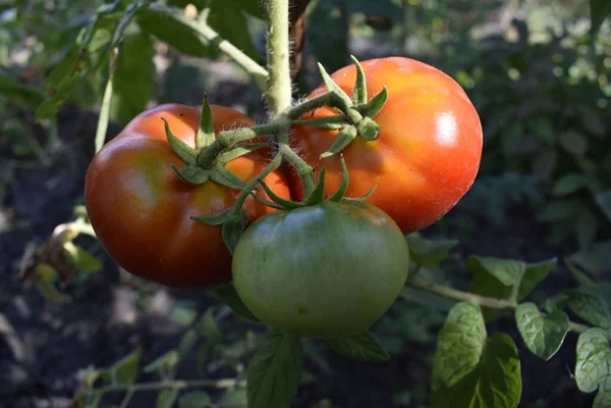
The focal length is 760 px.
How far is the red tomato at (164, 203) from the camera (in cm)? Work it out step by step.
Edge pixels: (88, 167), (266, 166)
Actual span: about 6.2 cm
Apparent span = sqrt((266 - 88)^2 + (167 - 166)^2) = 178 px
Distance = focal length * actual span / apparent span = 760 * 6.2 / 178 = 26.5 cm
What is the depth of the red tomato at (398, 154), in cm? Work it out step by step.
Edge pixels: (307, 96), (476, 176)
Actual span: about 6.5 cm
Apparent span = sqrt((476 - 307)^2 + (176 - 96)^2) = 187 px
Distance = focal length * actual span / apparent span = 760 * 6.5 / 187 = 26.4 cm
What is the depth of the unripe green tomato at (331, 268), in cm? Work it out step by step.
Edge pixels: (231, 268), (409, 268)
Actual span: about 5.2 cm
Apparent span = 409 - 231 = 178 px
Distance = focal length * actual span / apparent span = 760 * 5.2 / 178 = 22.2 cm
